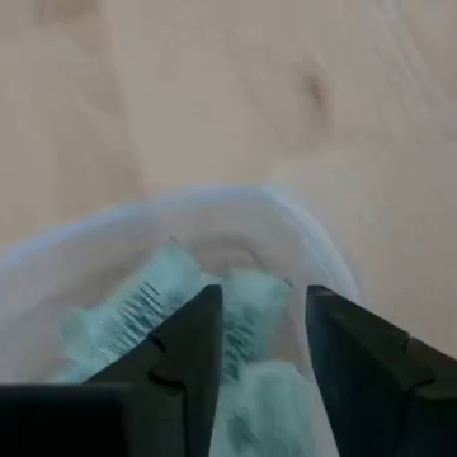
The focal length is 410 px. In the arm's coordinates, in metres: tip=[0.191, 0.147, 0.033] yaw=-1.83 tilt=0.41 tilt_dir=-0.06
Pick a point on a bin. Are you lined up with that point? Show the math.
Bin: at (6, 292)
Going straight down, the gripper lands at: (260, 291)
Offset right in the picture: about -0.097 m
Offset up in the picture: about -0.004 m
Picture right, in the arm's axes = (cos(yaw), sin(yaw)) = (cos(-1.83), sin(-1.83)) = (-0.256, -0.967)
Picture up, in the arm's axes = (-sin(yaw), cos(yaw)) = (0.967, -0.256)
Move = offset right * picture right + offset up * picture up = -0.097 * (-0.256, -0.967) + (-0.004) * (0.967, -0.256) = (0.021, 0.095) m
Target = tip + move = (0.191, 0.147) + (0.021, 0.095) = (0.212, 0.242) m
Distance to move = sqrt(0.021^2 + 0.095^2) = 0.097 m
Lined up (within 0.02 m)? 0.097 >= 0.02, so no
